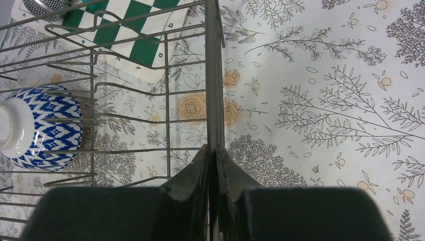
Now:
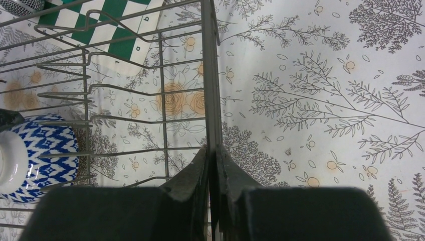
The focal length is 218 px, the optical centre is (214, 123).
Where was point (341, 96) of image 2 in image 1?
[375, 114]
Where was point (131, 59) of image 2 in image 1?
[152, 65]
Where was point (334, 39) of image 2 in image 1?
[368, 53]
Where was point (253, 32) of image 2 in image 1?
[282, 43]
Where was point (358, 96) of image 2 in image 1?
[394, 114]
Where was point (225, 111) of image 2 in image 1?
[249, 124]
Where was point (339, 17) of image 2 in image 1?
[375, 30]
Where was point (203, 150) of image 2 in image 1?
on the gripper
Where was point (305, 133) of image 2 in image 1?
[335, 151]
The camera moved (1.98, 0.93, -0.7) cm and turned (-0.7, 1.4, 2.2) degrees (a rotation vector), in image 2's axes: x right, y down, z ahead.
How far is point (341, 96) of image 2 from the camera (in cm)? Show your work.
Same point in image 1: (375, 114)
Lens distortion: small
With the camera's turn undone = (375, 114) rotated by (0.7, -1.4, -2.2) degrees = (367, 106)
Shift in x = 367 - 341 = 26 px
Pixels from centre = 367 - 214 = 153 px
Depth = (focal length · move right - pixels from centre · move ahead) / shift = (218 · 1.98 - 153 · (-0.7)) / 26 = (431.64 - (-107.1)) / 26 = 538.74 / 26 = 20.7 cm
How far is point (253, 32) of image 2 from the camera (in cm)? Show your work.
Same point in image 1: (282, 43)
Lens distortion: small
With the camera's turn undone = (282, 43) rotated by (0.7, -1.4, -2.2) degrees = (273, 38)
Shift in x = 273 - 253 = 20 px
Pixels from centre = 273 - 214 = 59 px
Depth = (focal length · move right - pixels from centre · move ahead) / shift = (218 · 1.98 - 59 · (-0.7)) / 20 = (431.64 - (-41.3)) / 20 = 472.94 / 20 = 23.6 cm
